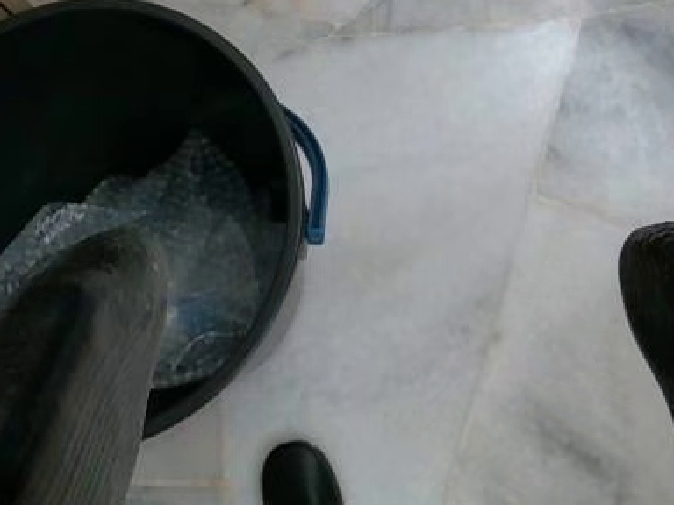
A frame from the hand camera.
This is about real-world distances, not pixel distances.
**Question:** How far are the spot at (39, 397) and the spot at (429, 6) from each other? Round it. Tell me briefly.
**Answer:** Estimated: 0.75 m.

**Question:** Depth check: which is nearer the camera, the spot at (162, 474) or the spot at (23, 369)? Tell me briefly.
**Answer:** The spot at (23, 369), it seems.

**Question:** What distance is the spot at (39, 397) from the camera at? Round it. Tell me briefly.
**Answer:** Somewhere near 0.06 m.

